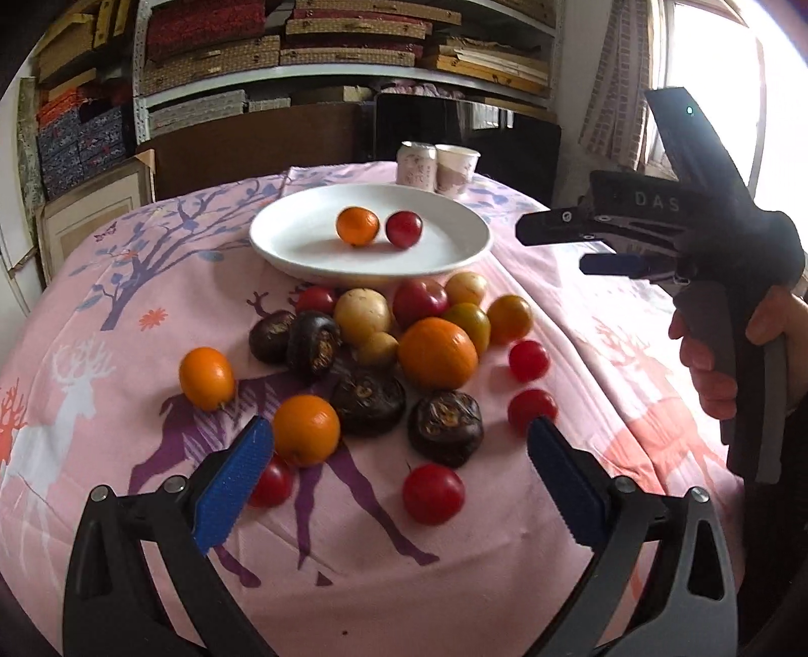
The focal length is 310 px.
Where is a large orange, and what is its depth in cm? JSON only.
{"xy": [436, 352], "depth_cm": 16.8}
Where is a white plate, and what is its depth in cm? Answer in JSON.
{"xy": [293, 231], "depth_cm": 32.4}
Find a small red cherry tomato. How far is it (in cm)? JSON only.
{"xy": [528, 359], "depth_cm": 19.5}
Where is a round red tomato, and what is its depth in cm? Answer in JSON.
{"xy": [433, 491], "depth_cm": 12.4}
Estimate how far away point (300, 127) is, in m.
0.93
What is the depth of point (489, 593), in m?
0.10
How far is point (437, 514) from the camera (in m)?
0.12
